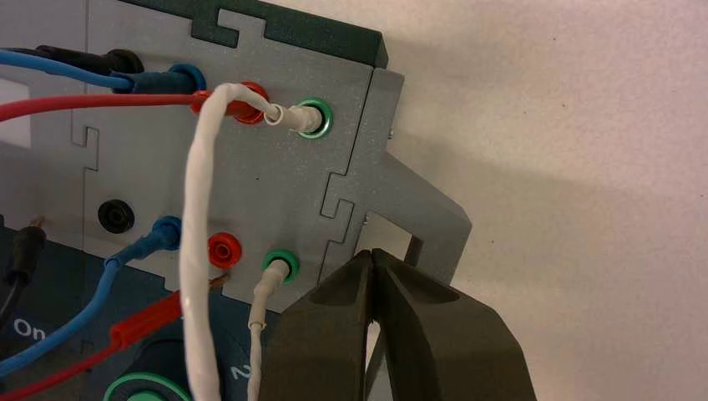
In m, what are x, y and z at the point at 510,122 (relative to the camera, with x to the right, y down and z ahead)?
(0.086, -0.041, 0.192)

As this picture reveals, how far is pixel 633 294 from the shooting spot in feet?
0.676

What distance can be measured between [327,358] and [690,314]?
0.244 meters

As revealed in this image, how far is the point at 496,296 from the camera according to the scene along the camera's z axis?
0.716 feet

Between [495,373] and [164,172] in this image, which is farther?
[164,172]

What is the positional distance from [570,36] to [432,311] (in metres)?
0.170

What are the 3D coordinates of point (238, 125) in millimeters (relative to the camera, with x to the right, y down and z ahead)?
(-40, -25, 123)

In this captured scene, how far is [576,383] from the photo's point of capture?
0.738 ft

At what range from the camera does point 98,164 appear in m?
0.134

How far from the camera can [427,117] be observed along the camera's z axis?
0.646 ft

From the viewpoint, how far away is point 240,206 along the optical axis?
0.131 meters

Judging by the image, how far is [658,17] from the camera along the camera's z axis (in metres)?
0.171

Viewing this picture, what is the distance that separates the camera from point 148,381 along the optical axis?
0.134 m

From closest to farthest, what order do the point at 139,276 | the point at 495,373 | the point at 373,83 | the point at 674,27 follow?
the point at 495,373 → the point at 373,83 → the point at 139,276 → the point at 674,27

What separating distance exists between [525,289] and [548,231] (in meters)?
0.038

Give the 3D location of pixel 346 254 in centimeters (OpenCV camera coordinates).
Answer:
(-0.2, 2.1, 13.1)

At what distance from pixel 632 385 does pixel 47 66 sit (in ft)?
1.038

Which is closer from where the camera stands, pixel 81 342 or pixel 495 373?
pixel 495 373

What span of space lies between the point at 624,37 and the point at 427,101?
100mm

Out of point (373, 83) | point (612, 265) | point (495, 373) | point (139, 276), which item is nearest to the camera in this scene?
point (495, 373)

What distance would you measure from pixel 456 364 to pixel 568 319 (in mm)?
188

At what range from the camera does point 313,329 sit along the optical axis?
0.251 ft

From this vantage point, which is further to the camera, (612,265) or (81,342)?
(612,265)
